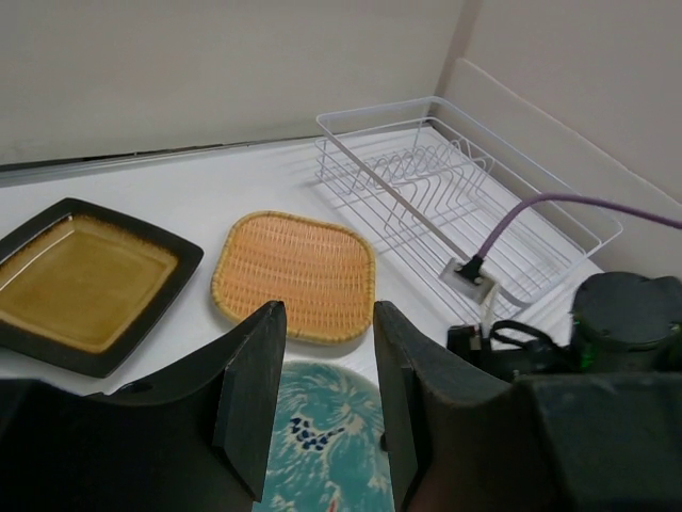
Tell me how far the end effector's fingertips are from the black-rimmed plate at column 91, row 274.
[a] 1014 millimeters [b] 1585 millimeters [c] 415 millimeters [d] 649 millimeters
[c] 415 millimeters

